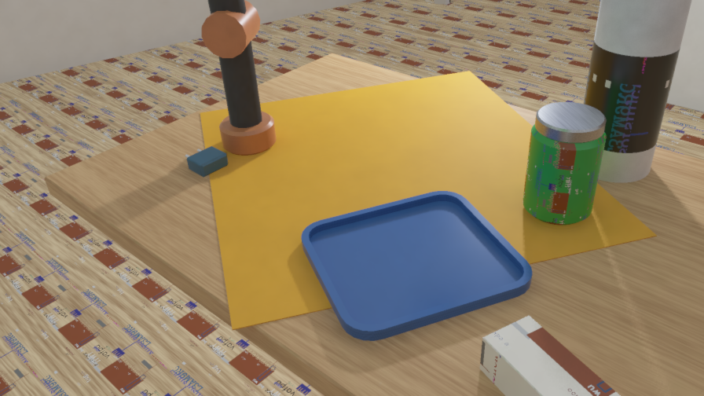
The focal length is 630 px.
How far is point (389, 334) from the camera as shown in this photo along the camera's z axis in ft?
1.817

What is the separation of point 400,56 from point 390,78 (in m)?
1.821

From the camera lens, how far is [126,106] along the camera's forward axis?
8.208ft

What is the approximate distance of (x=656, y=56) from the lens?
0.657 m

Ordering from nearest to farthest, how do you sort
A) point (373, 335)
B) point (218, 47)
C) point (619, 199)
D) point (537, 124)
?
point (373, 335) → point (537, 124) → point (619, 199) → point (218, 47)

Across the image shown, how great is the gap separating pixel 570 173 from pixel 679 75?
1872 mm

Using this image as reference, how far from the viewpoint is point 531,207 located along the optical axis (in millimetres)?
684

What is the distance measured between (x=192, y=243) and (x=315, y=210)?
0.465 feet

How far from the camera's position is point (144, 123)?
2.363 m

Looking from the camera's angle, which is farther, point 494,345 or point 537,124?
point 537,124

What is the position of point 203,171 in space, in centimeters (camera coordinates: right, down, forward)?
(-18.7, -3.3, 79.5)

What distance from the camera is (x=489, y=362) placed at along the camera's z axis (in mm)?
505

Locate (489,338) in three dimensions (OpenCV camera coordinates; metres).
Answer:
(0.109, 0.111, 0.501)

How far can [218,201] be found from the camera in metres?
0.753

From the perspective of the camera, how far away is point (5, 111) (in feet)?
8.253

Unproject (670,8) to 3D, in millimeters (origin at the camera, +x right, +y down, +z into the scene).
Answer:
(318, -189, 630)

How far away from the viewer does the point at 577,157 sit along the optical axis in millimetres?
627

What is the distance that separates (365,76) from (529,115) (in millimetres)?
287

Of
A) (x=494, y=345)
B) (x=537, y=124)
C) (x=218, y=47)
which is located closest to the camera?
(x=494, y=345)

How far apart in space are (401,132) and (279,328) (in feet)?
1.288

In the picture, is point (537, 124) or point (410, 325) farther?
point (537, 124)

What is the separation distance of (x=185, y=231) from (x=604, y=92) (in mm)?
492

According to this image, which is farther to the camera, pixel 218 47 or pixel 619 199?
pixel 218 47
